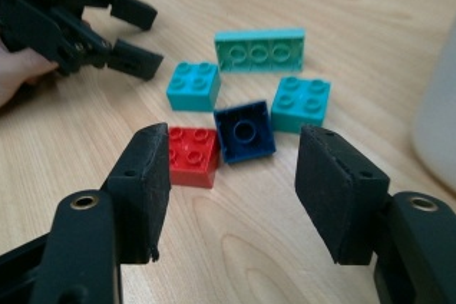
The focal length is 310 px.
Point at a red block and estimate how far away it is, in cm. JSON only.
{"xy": [192, 142], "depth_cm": 18.8}
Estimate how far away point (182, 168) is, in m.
0.178
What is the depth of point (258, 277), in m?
0.152
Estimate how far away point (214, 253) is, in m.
0.164
